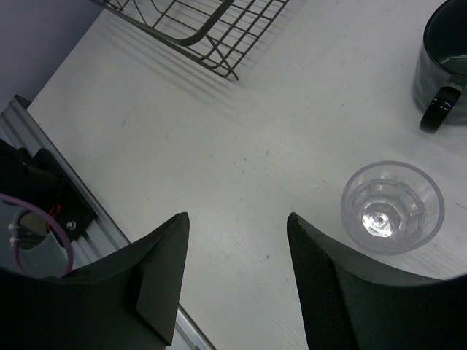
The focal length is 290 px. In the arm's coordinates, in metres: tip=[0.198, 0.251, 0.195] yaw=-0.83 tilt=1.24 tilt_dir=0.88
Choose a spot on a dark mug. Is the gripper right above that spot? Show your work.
Dark mug: pixel (441, 67)
Spot straight below the gripper: (302, 248)
Offset right in the picture ≈ 0.136 m
Offset up in the picture ≈ 0.128 m
Picture right, in the arm's axes = (cos(yaw), sin(yaw)) = (cos(-0.83), sin(-0.83)) = (0.675, -0.738)
Picture up, in the arm's axes = (-sin(yaw), cos(yaw)) = (0.738, 0.675)
Move = offset right * picture right + offset up * picture up = 0.136 * (0.675, -0.738) + 0.128 * (0.738, 0.675) = (0.186, -0.014) m
Goal = tip + move = (0.198, 0.251) + (0.186, -0.014) = (0.384, 0.237) m
Distance to move = sqrt(0.186^2 + (-0.014)^2) = 0.187 m
Lined up (within 0.02 m)? 0.187 >= 0.02, so no
